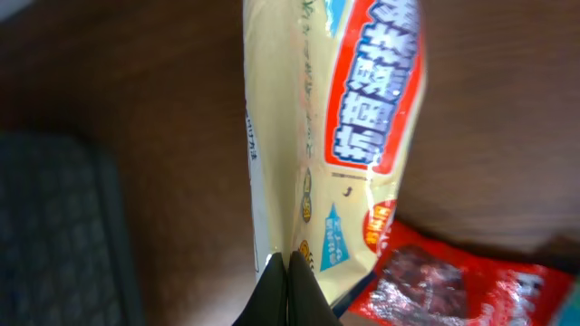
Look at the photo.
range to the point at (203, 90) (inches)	13.5
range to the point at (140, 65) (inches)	14.6
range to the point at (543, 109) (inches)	9.2
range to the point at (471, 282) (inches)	9.6
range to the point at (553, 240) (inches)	9.5
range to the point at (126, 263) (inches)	15.8
